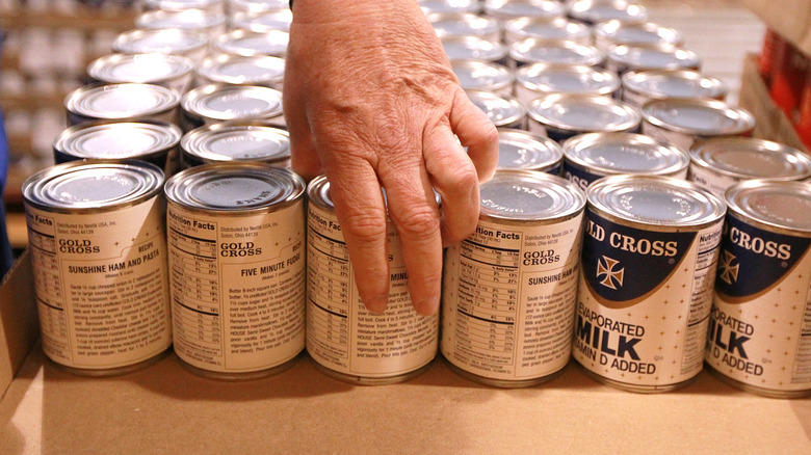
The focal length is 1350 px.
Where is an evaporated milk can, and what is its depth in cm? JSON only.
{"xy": [514, 283], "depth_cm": 70.6}
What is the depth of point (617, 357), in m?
0.73
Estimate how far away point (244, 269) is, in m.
0.70
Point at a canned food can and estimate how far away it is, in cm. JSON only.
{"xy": [646, 282], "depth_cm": 70.4}
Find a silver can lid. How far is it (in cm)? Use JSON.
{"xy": [92, 186], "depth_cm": 73.4}
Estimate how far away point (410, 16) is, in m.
0.71
